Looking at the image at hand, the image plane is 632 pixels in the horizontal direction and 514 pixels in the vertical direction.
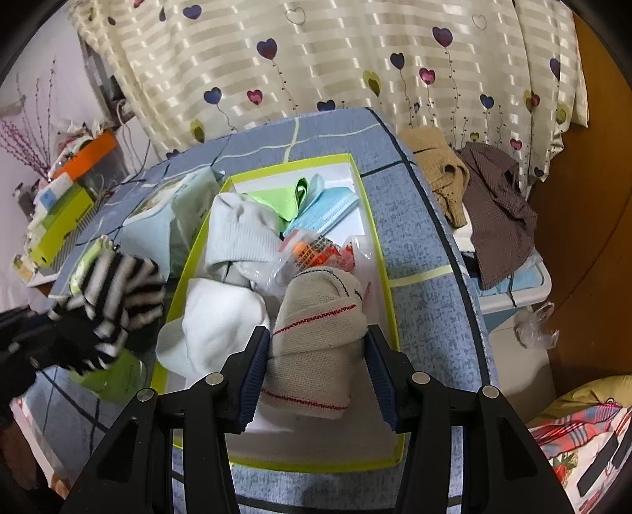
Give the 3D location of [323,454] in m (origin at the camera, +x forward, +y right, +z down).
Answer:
(0.106, 0.005, 0.104)

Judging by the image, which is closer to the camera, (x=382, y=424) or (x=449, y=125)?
(x=382, y=424)

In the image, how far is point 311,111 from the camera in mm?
541

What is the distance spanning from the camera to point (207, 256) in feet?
0.530

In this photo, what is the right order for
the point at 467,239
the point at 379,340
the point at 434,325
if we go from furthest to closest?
the point at 467,239
the point at 434,325
the point at 379,340

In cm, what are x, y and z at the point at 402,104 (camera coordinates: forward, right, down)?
(49.1, 22.4, -41.9)

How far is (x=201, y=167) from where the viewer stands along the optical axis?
1.383 ft

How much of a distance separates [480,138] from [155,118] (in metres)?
0.980

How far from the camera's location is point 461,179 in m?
0.391

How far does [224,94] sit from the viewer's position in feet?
1.498

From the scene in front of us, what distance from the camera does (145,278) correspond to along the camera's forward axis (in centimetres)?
9.3

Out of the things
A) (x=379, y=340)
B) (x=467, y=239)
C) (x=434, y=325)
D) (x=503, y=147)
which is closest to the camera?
(x=379, y=340)

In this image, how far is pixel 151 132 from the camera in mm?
490

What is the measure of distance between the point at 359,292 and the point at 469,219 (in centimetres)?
49.8

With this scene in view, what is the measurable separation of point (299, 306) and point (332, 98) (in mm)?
596

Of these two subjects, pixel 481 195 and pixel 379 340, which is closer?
pixel 379 340

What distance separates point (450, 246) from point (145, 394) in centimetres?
21.2

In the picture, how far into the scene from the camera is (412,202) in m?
0.213

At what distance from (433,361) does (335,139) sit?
357 millimetres

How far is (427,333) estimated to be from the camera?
0.141 metres

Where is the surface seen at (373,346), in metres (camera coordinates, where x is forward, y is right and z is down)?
(0.099, 0.025, 0.033)

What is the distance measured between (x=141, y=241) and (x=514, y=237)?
0.740 meters

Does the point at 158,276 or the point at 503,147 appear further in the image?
the point at 503,147
